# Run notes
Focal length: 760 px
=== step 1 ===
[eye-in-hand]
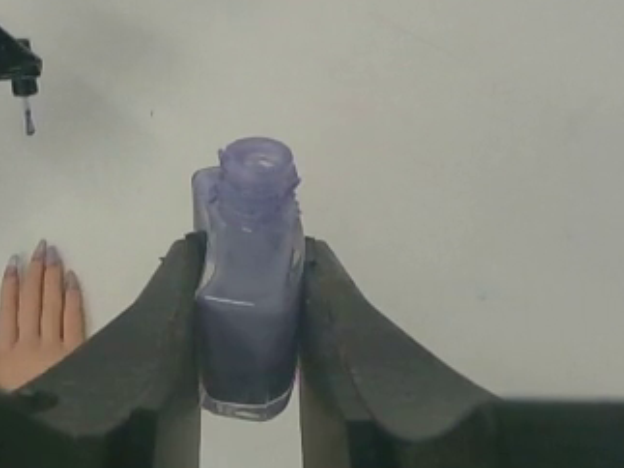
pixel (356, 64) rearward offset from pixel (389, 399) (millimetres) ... 531
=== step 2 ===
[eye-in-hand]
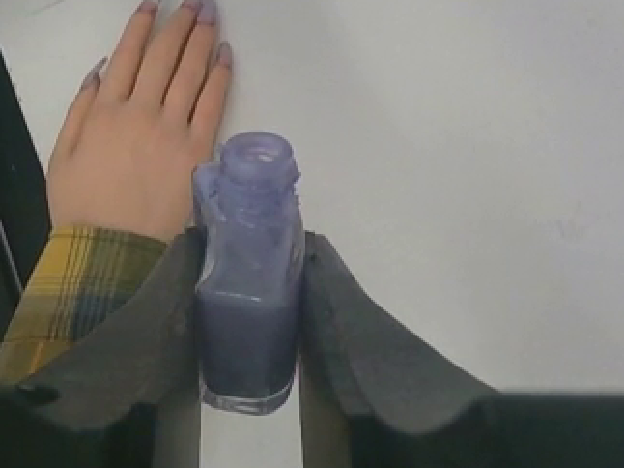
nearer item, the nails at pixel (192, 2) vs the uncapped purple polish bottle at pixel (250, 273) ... uncapped purple polish bottle
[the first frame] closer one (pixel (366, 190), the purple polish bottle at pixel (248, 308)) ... purple polish bottle at pixel (248, 308)
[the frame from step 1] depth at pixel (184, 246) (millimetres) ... 134
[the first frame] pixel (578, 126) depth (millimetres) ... 542
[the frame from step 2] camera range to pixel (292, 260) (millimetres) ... 123
